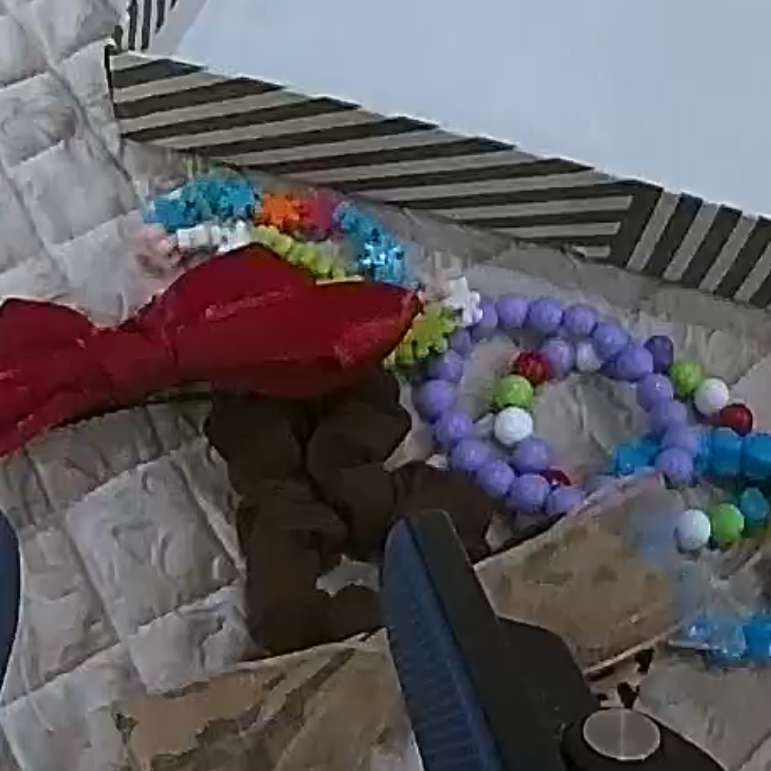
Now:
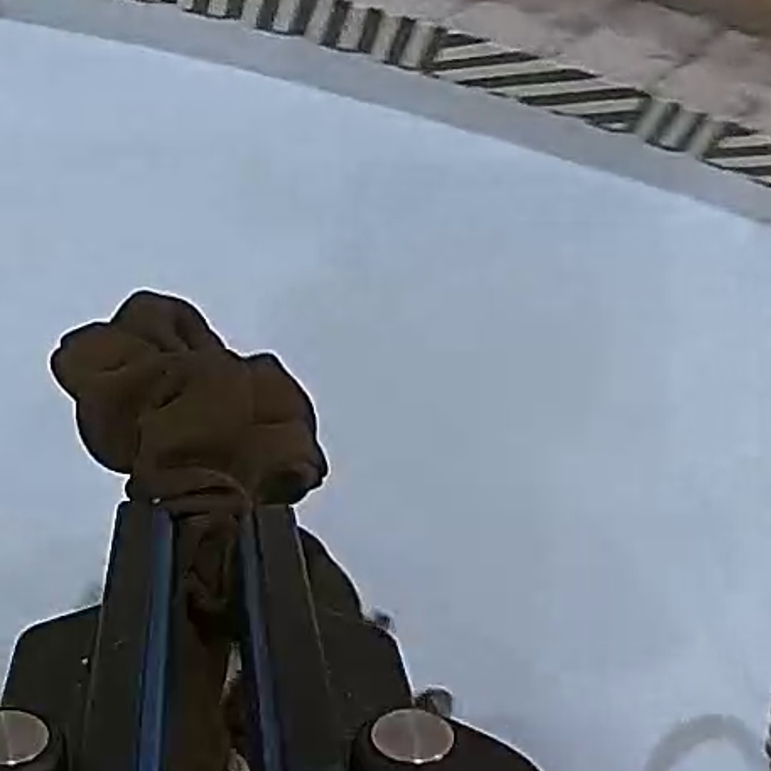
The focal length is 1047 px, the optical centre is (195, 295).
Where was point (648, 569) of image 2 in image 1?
out of view
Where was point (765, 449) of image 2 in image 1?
out of view
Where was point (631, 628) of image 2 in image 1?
out of view
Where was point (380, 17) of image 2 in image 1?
out of view
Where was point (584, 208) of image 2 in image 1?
out of view
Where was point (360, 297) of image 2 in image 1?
out of view
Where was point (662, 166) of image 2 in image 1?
out of view
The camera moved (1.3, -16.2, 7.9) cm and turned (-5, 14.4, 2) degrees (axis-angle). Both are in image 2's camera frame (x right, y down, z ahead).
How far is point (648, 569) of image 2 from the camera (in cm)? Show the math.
Same point in image 1: out of view, so can't triangulate
Depth by eye ≈ 25.8 cm
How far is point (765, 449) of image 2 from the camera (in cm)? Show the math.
Same point in image 1: out of view, so can't triangulate
Depth by eye ≈ 28.3 cm
